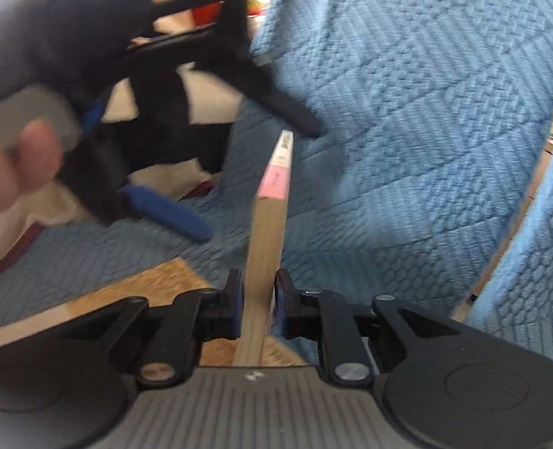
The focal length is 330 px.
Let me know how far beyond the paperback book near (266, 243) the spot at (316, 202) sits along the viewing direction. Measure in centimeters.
The spot at (316, 202) sits 27.5cm further back.
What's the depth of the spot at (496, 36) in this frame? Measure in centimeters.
21.2cm, roughly.
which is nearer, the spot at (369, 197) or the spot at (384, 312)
The spot at (384, 312) is in front.
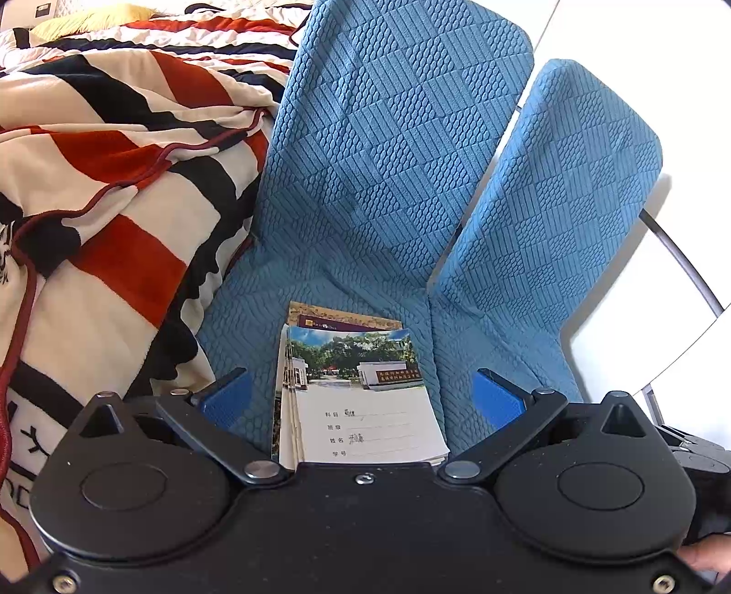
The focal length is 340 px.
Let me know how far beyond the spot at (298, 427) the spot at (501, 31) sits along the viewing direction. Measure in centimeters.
The spot at (501, 31) sits 6.1cm further back.
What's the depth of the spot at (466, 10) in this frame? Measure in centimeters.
39.8cm, roughly.
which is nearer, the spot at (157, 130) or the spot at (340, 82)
The spot at (157, 130) is in front.
